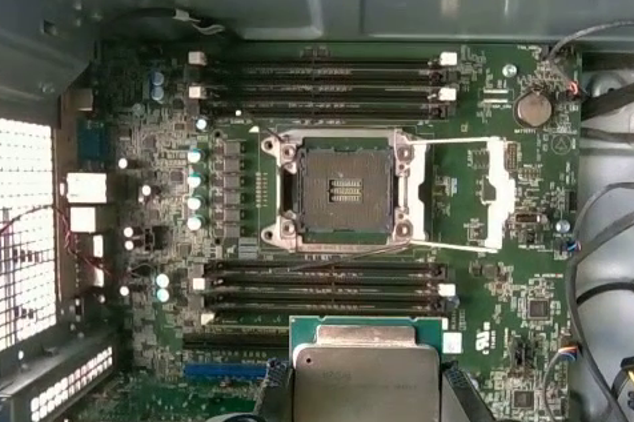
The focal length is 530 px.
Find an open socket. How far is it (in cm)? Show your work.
Pixel: (345, 191)
Endpoints: (276, 191), (418, 191)
Apparent span = 418 - 276 = 142 px
True span ~ 8.7 cm
Depth = focal length * true span / apparent span = 530 * 8.7 / 142 = 32.5 cm
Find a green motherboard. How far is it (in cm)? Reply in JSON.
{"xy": [514, 320], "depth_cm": 33.1}
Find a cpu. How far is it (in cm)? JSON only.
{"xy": [364, 398], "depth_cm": 15.3}
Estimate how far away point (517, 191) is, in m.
0.326
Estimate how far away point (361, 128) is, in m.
0.325
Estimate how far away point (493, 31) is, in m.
0.305
